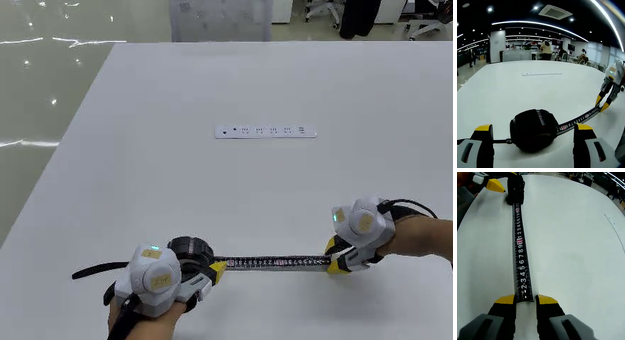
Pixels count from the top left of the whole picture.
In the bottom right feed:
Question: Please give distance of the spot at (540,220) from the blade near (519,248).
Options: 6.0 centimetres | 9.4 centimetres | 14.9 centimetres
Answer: 9.4 centimetres

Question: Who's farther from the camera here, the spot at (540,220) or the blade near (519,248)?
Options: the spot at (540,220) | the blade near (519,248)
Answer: the spot at (540,220)

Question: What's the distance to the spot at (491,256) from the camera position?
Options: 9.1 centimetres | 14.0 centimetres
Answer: 14.0 centimetres

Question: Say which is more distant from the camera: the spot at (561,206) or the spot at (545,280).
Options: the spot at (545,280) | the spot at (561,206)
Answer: the spot at (561,206)

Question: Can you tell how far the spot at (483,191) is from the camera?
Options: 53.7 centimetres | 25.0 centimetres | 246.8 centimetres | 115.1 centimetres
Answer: 25.0 centimetres

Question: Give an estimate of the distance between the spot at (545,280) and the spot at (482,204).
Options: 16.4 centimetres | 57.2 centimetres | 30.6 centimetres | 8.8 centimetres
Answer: 30.6 centimetres

